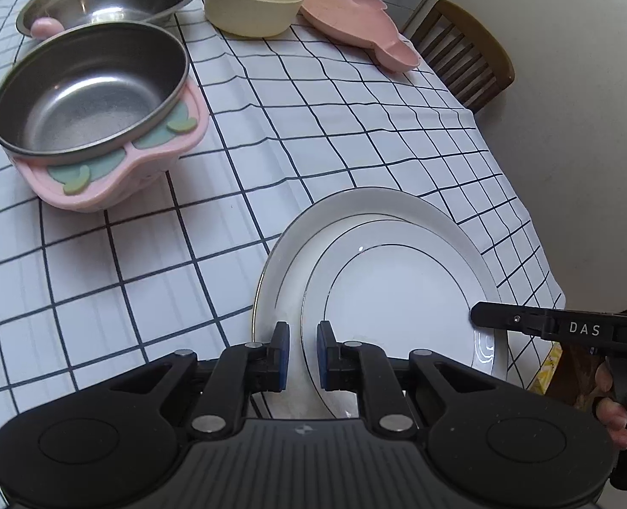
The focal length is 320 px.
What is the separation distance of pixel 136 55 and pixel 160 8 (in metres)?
0.158

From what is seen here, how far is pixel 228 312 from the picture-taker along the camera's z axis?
0.183 m

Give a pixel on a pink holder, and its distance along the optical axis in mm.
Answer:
[131,172], 127 mm

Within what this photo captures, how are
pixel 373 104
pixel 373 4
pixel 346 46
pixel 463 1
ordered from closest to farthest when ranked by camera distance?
pixel 373 104, pixel 346 46, pixel 373 4, pixel 463 1

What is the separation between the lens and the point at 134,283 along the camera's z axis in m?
0.166

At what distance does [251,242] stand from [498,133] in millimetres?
1040

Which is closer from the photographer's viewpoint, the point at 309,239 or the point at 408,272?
the point at 309,239

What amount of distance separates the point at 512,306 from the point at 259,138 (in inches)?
9.05

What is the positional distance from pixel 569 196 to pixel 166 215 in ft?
3.492

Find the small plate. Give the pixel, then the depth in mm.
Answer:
(396, 305), 197 mm

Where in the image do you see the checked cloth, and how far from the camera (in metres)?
[263, 139], 0.239 metres

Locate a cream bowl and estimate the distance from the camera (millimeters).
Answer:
[253, 2], 235 millimeters

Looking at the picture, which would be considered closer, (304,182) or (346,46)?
(304,182)

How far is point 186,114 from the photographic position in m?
0.145

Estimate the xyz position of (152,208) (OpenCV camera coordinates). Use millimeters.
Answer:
(-103, -29, 186)

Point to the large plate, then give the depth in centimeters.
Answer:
[349, 212], 20.1 centimeters

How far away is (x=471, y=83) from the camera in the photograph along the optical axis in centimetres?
85.8

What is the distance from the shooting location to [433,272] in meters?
0.215

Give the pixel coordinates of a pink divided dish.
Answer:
(358, 24)

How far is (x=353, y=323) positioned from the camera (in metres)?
0.183

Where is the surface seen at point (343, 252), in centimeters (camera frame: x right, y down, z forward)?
(1.8, -0.1, 19.3)

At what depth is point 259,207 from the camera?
217mm

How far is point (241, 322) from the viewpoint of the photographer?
0.184m
